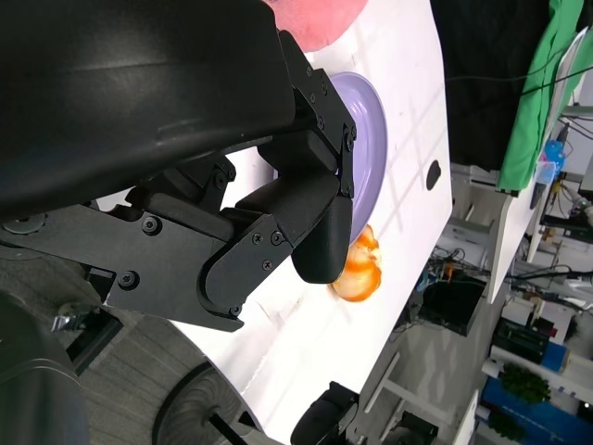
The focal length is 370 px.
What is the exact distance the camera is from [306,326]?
0.488 m

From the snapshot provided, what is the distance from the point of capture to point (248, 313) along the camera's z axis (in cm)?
38.6

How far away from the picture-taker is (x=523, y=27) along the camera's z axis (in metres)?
0.744

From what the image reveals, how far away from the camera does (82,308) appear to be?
40.95 inches

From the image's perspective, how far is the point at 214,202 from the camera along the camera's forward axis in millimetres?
104

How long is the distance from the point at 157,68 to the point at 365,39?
412mm

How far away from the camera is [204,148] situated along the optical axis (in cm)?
7.2

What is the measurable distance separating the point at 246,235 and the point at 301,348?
16.99 inches

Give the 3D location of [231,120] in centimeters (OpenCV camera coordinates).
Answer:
(-1.4, -2.1, 7.5)

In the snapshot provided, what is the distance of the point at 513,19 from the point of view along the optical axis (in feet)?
2.436

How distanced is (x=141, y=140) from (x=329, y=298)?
47.6 cm

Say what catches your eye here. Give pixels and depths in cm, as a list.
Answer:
- plate (366, 158): 47.0 cm

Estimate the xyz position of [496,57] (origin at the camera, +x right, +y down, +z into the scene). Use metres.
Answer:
(0.434, -0.368, 0.812)

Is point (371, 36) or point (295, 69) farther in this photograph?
point (371, 36)

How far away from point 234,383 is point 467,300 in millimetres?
2693

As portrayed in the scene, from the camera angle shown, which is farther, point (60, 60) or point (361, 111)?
point (361, 111)

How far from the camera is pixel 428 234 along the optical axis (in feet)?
2.603

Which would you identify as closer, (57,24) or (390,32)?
(57,24)
